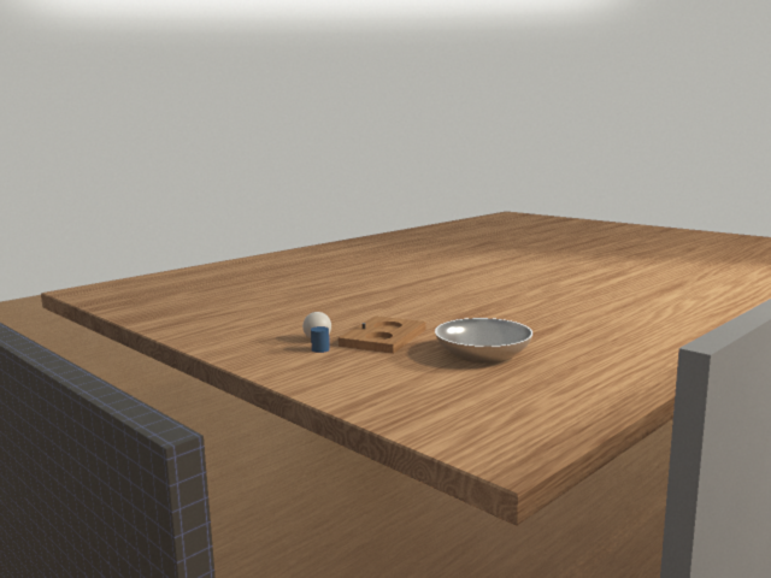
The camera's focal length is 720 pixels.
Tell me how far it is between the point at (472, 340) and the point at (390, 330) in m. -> 0.11 metres
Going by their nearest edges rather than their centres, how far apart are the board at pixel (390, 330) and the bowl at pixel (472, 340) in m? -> 0.05 metres
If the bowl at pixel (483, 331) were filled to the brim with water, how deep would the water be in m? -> 0.03 metres
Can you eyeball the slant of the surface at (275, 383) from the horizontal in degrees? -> 1°
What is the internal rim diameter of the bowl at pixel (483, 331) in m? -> 0.12 metres
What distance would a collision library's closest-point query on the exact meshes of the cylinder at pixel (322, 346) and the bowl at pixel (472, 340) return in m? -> 0.14 metres
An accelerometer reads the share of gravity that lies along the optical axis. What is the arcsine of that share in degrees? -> 14°
